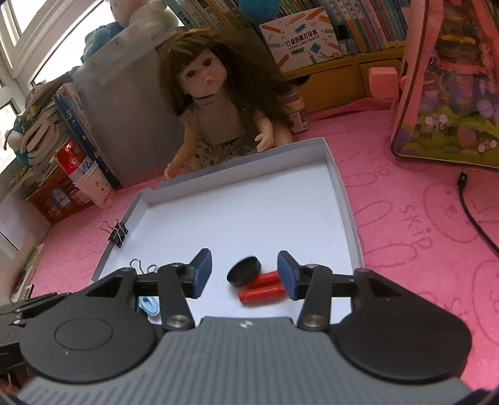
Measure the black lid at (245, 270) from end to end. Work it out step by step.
Physical size ≈ 3.3 cm
Edges: (229, 283), (259, 261)
Size in the image = √((259 - 229)² + (283 - 261)²) = 37 px
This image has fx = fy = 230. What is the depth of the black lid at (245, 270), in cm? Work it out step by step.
Distance = focal length · physical size / size in the image = 230 · 3.3 / 37 = 20.5 cm
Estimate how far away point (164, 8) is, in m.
0.331
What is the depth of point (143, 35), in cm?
32.5
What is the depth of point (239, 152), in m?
0.356
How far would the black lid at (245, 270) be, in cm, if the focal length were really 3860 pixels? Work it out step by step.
Distance = focal length · physical size / size in the image = 3860 · 3.3 / 37 = 344.3 cm
